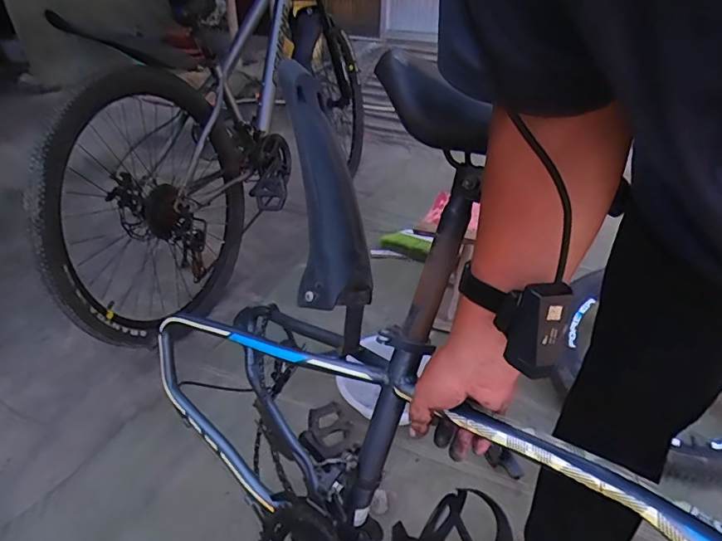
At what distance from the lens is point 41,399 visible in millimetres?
1151

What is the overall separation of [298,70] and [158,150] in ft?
2.27

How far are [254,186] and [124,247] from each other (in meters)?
0.39

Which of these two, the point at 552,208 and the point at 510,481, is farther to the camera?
the point at 510,481

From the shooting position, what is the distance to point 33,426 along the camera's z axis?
42.97 inches

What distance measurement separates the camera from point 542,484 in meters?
0.74

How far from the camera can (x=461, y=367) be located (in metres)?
0.44

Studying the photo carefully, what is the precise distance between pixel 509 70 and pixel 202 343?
1140 mm

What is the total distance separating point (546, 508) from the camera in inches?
28.68

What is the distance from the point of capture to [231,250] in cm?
142.7

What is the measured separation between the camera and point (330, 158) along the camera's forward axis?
0.59 metres

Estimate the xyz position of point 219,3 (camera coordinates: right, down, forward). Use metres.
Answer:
(-0.692, -1.305, 2.463)

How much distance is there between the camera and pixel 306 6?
1.56 m

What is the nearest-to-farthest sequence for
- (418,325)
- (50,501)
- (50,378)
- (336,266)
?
(418,325), (336,266), (50,501), (50,378)

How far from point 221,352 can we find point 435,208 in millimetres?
661

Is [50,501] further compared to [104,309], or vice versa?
[104,309]

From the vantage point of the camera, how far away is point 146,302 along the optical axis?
4.003ft

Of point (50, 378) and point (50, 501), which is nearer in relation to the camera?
point (50, 501)

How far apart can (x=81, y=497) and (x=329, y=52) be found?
1.47 m

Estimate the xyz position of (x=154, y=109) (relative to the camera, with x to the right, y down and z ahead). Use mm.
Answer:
(-468, -364, 1141)

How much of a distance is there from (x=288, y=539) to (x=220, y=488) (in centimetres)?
39.7

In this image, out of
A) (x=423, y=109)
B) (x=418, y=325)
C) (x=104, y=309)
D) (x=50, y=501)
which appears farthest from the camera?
(x=104, y=309)

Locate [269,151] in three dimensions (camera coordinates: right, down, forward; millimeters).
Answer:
(-263, -341, 1441)
